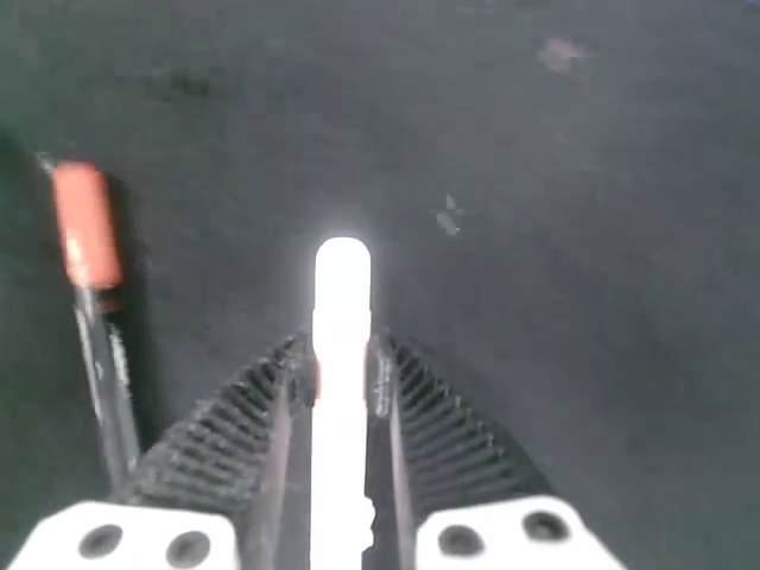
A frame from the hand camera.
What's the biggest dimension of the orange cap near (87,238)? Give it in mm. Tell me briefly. End to end, the orange cap near (87,238) spans about 28 millimetres.
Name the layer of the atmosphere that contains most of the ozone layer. The stratosphere
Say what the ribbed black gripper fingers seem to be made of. They seem to be made of a flexible plastic or rubber.
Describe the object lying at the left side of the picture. It is a slim, stick-like object with an orange end and a dark shaft.
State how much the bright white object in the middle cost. I can't tell what it cost from the photo.
